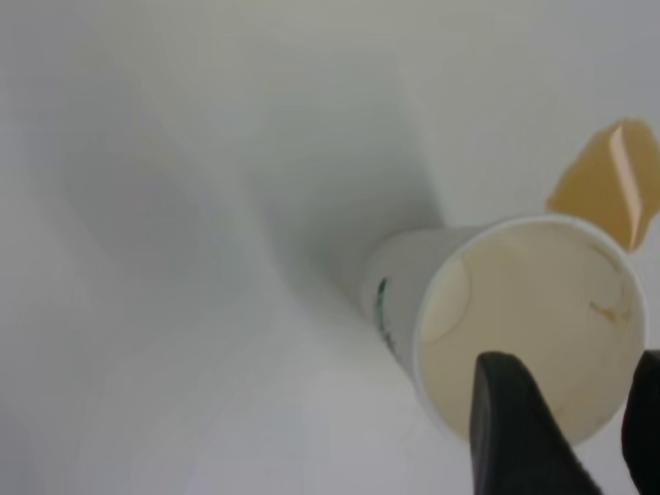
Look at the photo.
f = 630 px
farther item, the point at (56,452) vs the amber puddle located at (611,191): The amber puddle located at (611,191).
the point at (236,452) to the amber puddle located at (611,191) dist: 245 mm.
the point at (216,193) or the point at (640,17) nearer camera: The point at (216,193).
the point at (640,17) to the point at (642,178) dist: 91 mm.
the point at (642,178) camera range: 355 mm.
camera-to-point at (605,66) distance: 353 mm.
